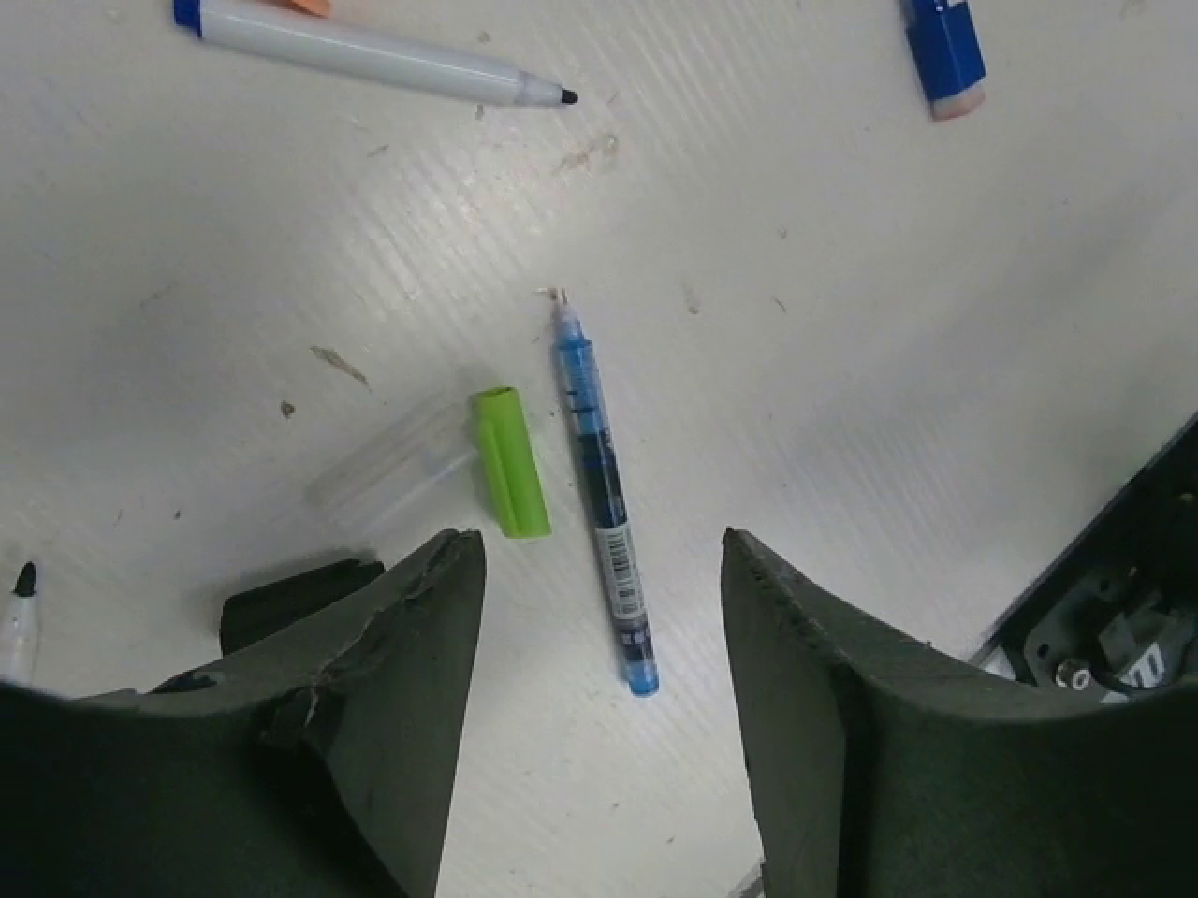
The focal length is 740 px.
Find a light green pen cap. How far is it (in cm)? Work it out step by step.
Position in the image: (506, 448)
Opposite edges: (491, 389), (527, 538)
Size in the image = sqrt((527 - 491)**2 + (538 - 389)**2) = 153 px
True size ~ 4.1 cm
Distance = focal length * true size / size in the image = 740 * 4.1 / 153 = 19.8 cm
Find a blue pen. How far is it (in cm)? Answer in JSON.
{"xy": [584, 393], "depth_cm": 19.6}
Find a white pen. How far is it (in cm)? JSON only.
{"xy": [259, 28], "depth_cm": 15.1}
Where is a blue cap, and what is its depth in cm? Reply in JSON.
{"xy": [942, 36], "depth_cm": 21.1}
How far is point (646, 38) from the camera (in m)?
0.19
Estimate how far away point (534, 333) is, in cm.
19.4
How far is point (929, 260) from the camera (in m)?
0.24
